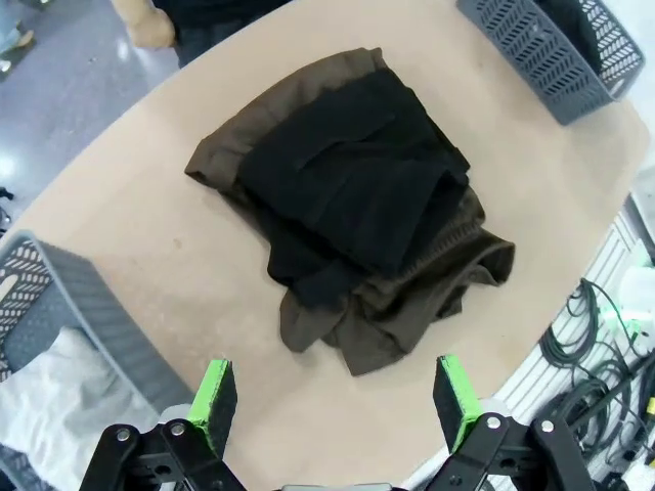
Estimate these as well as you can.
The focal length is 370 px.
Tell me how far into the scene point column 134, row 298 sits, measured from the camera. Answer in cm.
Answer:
39.1 cm.
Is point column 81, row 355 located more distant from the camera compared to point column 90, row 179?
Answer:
No.
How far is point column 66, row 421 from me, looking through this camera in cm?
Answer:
25.9 cm.
